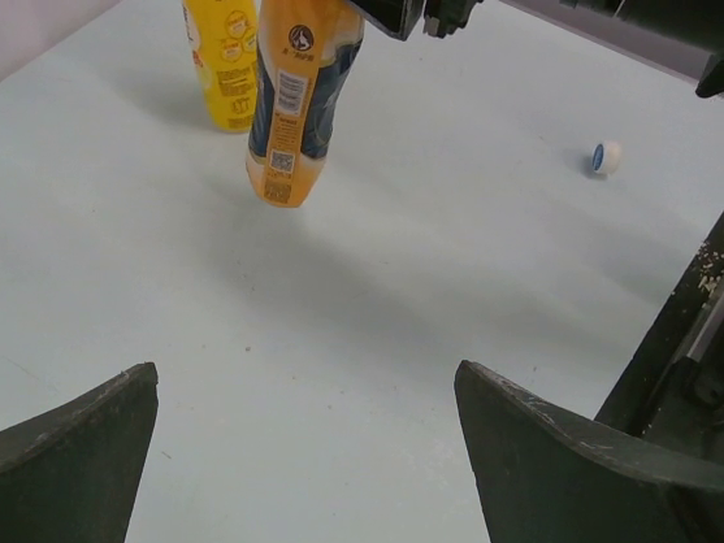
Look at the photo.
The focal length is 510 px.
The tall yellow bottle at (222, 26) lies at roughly 428 mm from the camera.
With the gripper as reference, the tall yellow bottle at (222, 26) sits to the left.
